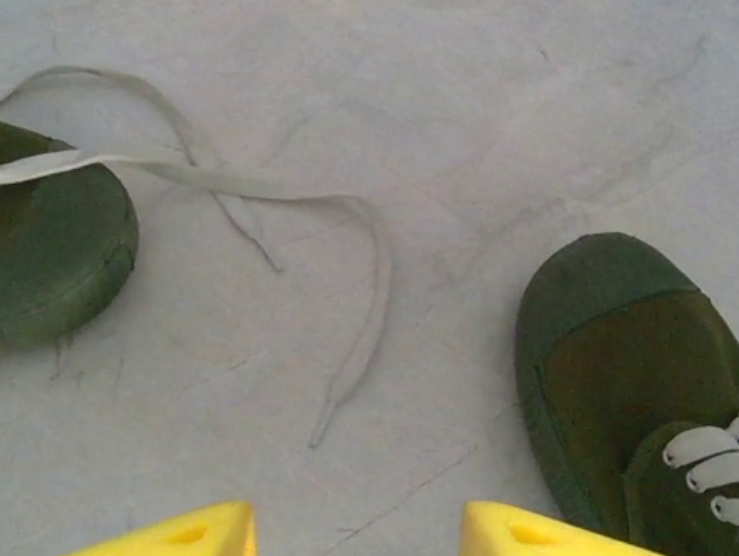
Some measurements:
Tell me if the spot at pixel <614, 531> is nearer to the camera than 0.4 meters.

yes

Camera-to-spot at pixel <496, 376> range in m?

0.286

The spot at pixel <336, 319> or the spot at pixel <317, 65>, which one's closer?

spot at pixel <336, 319>

